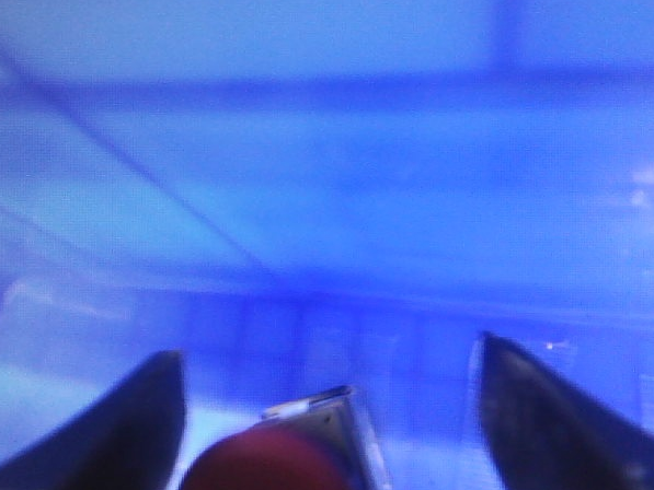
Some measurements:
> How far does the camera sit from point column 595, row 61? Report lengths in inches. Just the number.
2.5
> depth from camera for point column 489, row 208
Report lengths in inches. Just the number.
4.1
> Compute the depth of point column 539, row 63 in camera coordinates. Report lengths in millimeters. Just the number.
65
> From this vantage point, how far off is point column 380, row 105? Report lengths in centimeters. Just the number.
7.7
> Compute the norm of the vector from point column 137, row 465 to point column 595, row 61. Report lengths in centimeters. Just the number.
9.0
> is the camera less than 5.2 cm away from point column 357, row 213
no
